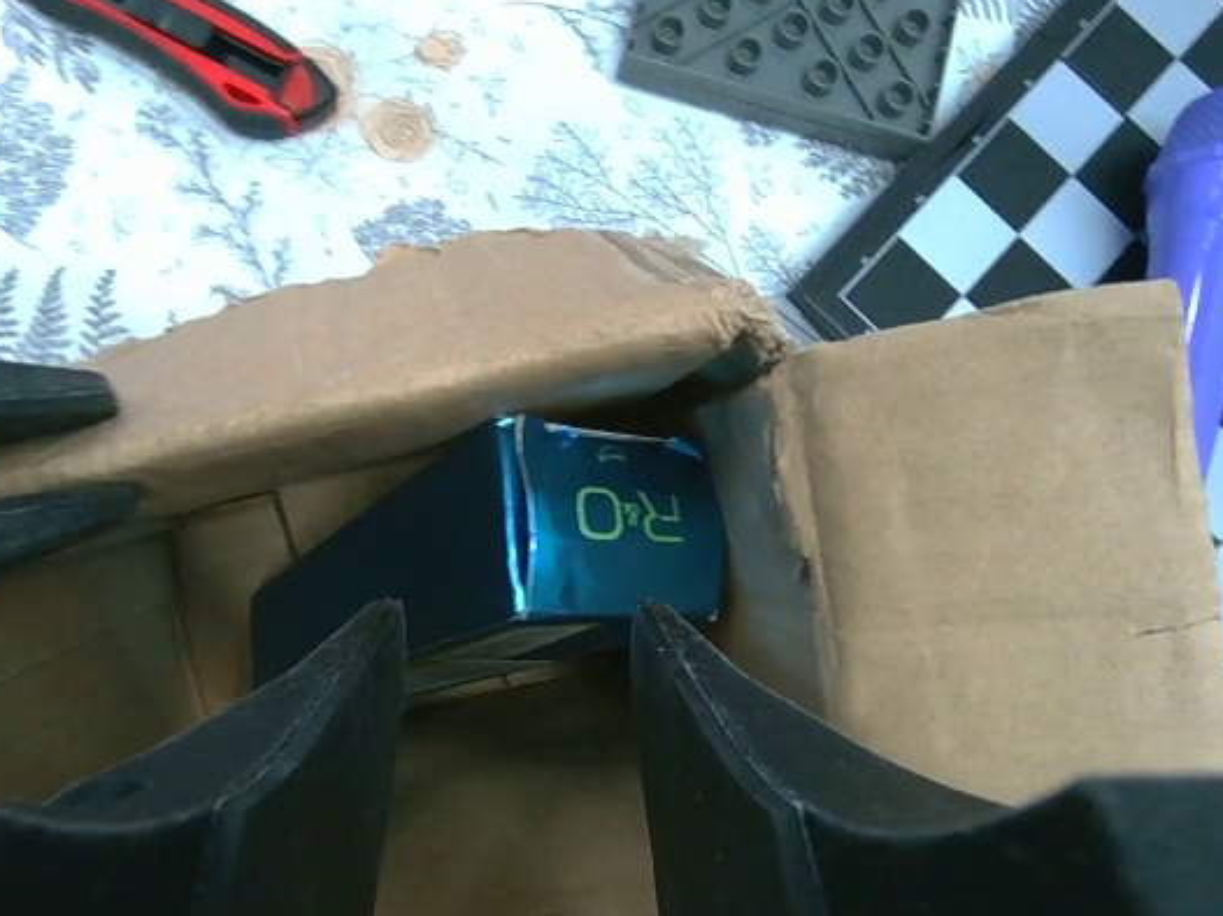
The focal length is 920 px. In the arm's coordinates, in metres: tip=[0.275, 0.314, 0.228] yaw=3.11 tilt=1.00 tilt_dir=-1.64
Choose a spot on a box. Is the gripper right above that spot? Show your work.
Box: at (521, 549)
Going straight down, the gripper lands at: (513, 620)
Error right in the image ≈ 0.001 m
Error up in the image ≈ 0.013 m
Image right, in the arm's axes = (cos(yaw), sin(yaw)) = (cos(3.11), sin(3.11)) = (-1.000, 0.032)
Image up, in the arm's axes = (-sin(yaw), cos(yaw)) = (-0.032, -1.000)
Move = error right × image right + error up × image up = 0.001 × (-1.000, 0.032) + 0.013 × (-0.032, -1.000) = (-0.001, -0.013) m
New position = tip + move = (0.275, 0.314) + (-0.001, -0.013) = (0.274, 0.301) m
Distance to move = √((-0.001)² + (-0.013)²) = 0.013 m
Lined up (within 0.02 m)? 0.013 < 0.02, so yes
